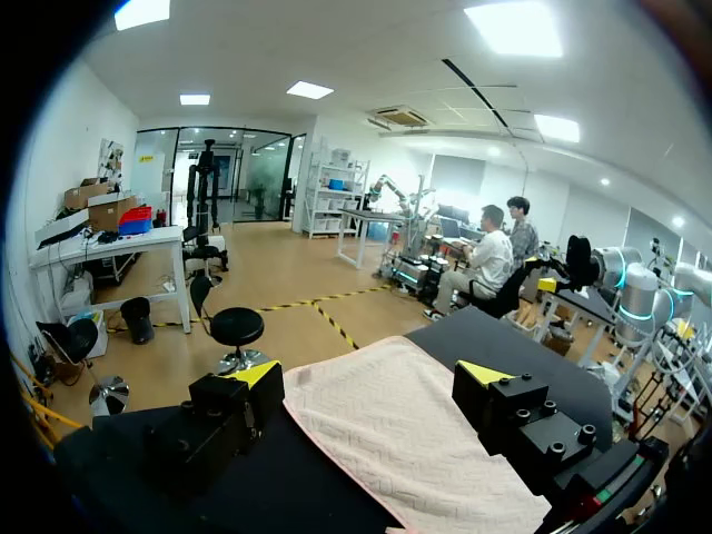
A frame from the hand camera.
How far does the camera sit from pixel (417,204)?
about 294.2 cm

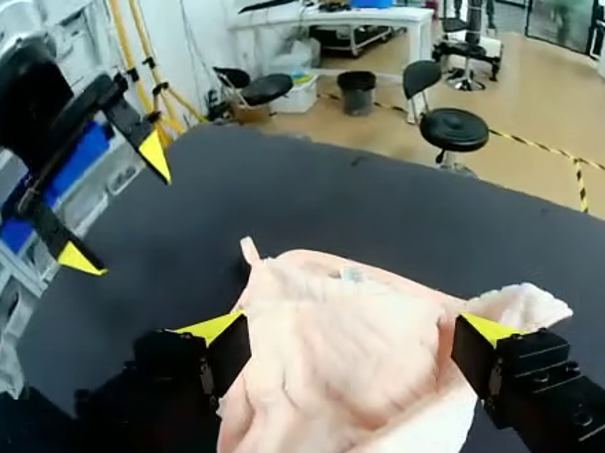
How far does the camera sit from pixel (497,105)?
about 171.9 cm

